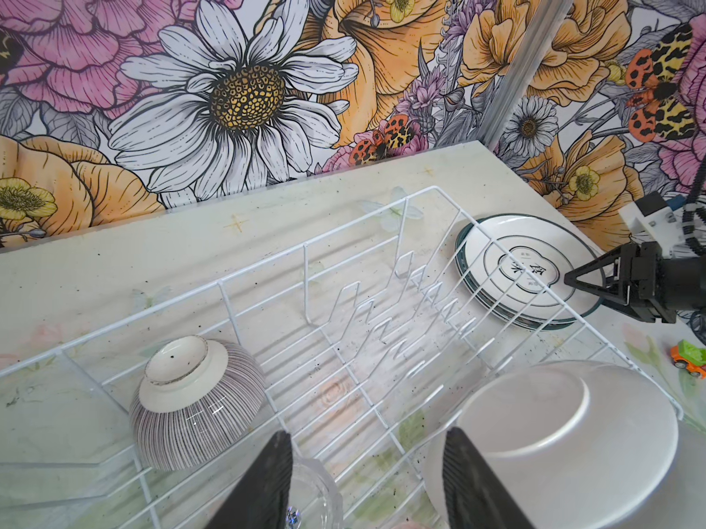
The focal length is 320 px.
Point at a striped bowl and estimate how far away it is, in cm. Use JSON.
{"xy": [194, 407], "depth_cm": 24.7}
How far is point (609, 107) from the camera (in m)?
0.575
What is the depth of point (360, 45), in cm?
45.7
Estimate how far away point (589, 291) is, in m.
0.405
